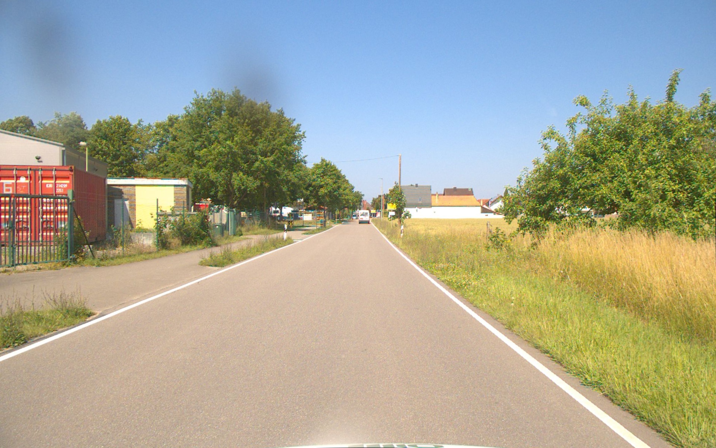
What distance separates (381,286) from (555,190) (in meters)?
7.77

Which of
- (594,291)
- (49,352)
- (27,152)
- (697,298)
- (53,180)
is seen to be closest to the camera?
(49,352)

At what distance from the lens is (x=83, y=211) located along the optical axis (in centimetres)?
2173

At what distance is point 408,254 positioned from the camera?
25740mm

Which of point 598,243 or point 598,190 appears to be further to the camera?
point 598,190

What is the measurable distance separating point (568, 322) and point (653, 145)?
1040cm

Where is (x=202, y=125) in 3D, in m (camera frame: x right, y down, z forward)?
(-16.08, -8.97, 59.95)

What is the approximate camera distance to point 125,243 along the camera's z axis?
24142 mm

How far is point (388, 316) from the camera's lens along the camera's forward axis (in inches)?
373

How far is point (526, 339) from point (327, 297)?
4.82 m

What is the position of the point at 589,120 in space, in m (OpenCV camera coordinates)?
(6.72, -2.84, 17.96)

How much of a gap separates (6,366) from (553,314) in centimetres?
687

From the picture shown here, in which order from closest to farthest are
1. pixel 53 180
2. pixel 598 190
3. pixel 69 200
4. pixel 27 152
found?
pixel 598 190, pixel 69 200, pixel 53 180, pixel 27 152

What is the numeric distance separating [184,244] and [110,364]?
21.6 m

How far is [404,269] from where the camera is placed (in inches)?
716

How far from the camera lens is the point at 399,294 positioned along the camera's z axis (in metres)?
12.4

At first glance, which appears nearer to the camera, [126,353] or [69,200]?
[126,353]

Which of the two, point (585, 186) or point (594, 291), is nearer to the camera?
point (594, 291)

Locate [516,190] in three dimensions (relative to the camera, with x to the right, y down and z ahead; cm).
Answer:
(500, -92, 1972)

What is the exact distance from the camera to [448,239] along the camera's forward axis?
3076cm

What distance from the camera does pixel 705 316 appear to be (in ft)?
25.4

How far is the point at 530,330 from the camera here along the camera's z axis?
800 cm

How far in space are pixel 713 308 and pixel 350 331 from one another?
4630 millimetres
